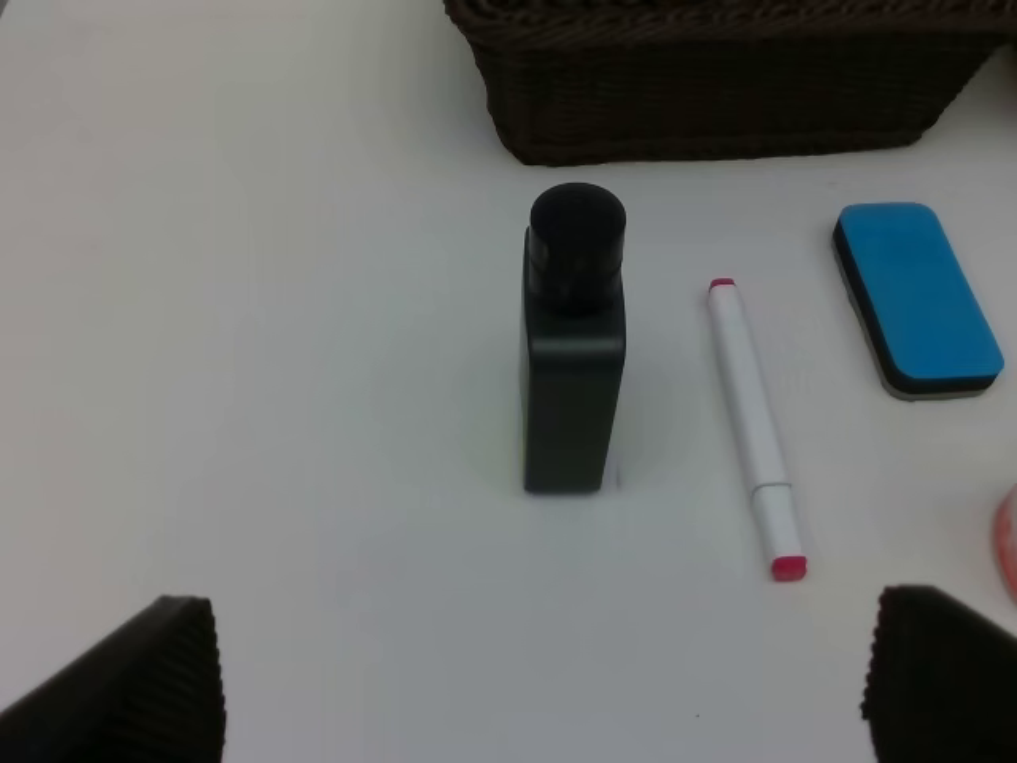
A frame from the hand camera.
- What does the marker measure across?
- 1.7cm.
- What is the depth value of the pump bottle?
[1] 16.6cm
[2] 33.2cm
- 2
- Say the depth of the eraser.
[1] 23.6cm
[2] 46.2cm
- 2
